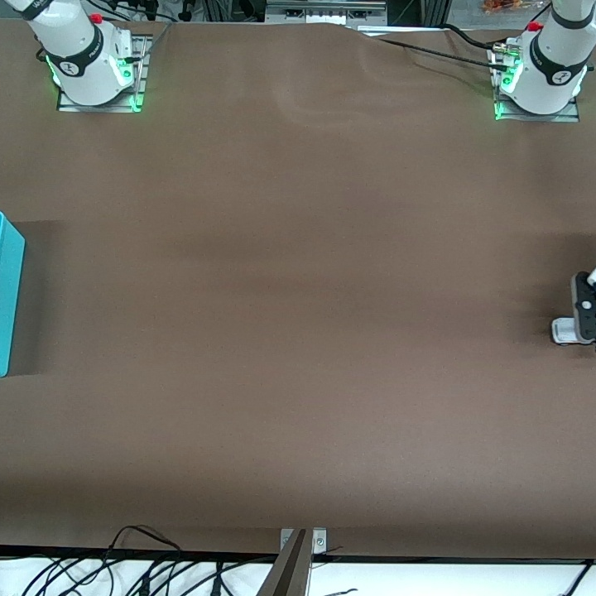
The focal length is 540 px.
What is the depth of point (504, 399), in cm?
103.5
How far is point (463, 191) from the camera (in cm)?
117.9
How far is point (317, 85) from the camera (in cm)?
125.5
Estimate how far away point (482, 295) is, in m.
1.102
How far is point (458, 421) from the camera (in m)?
1.023
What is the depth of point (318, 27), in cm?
130.5
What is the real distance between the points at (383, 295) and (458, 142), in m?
0.407
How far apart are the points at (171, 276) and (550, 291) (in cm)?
78.1
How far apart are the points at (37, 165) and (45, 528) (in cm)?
76.1
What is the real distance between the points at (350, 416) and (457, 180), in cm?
56.8
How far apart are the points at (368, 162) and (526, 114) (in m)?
0.390
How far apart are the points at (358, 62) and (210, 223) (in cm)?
51.5
